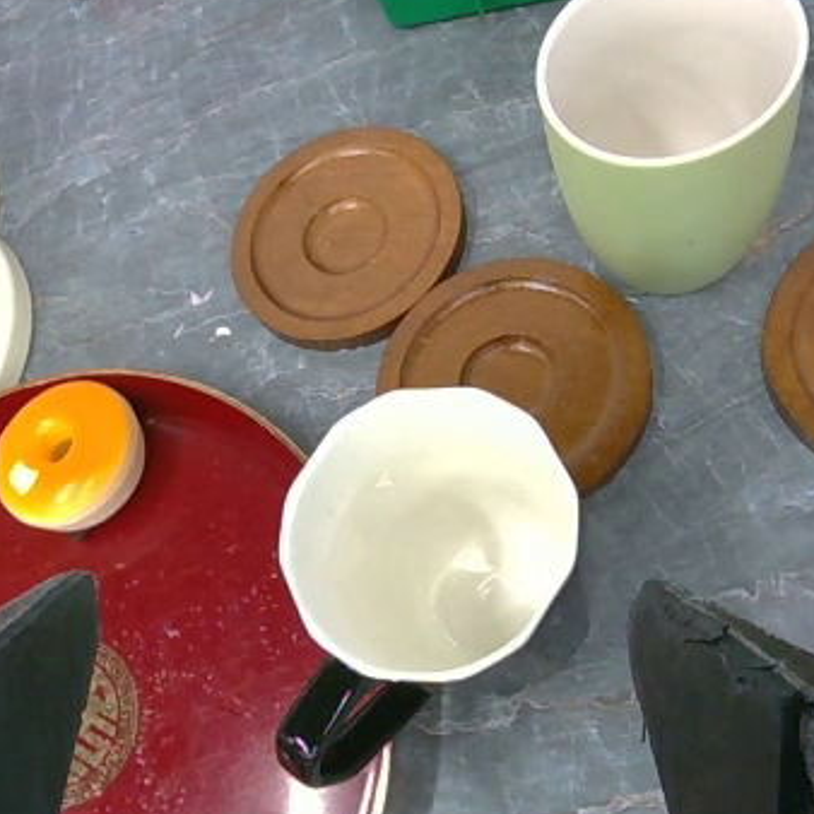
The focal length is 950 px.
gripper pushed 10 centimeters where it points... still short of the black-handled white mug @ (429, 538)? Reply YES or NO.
NO
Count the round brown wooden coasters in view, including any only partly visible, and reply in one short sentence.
There are three brown wooden coasters in view.
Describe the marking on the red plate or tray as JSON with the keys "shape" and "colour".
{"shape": "round emblem", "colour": "gold"}
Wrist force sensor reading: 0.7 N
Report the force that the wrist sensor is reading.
0.7 N
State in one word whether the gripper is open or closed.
Open
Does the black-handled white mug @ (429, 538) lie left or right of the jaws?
Easy: right.
